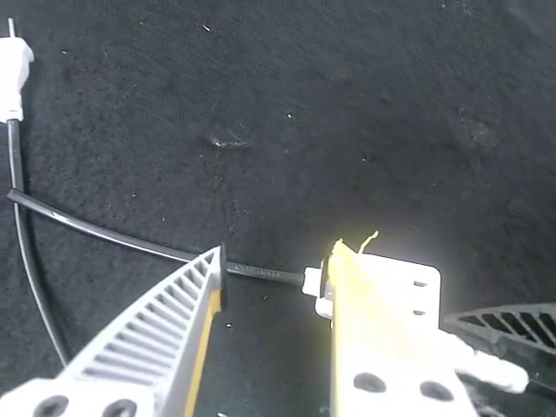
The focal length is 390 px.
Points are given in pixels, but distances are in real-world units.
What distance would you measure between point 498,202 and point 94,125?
202mm

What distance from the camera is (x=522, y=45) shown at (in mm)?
233

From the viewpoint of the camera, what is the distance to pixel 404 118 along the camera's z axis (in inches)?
8.25

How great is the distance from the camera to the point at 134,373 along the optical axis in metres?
0.076

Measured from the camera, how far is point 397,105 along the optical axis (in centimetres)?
21.2

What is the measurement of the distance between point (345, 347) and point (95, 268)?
0.122 meters

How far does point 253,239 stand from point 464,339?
0.307ft

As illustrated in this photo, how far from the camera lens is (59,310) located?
162 mm

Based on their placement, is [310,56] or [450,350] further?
[310,56]

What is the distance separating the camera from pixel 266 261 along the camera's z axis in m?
0.178

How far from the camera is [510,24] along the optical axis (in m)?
0.237

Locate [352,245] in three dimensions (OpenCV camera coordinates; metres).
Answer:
(0.039, 0.020, 0.185)

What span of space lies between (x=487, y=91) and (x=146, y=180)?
189mm

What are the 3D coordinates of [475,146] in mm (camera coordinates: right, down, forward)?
(109, -30, 209)

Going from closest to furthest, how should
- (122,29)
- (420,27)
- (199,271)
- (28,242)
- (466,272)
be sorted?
(199,271), (28,242), (466,272), (122,29), (420,27)

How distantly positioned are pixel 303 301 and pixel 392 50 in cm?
14.8

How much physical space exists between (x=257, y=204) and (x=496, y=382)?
4.46 inches

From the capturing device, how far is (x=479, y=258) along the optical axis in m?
0.190

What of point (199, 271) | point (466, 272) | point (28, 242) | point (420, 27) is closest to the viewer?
point (199, 271)

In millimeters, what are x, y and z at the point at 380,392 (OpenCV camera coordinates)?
(22, 37, 77)

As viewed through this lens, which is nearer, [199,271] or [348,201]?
[199,271]

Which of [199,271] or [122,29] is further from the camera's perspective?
[122,29]

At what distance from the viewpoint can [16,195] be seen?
0.171m
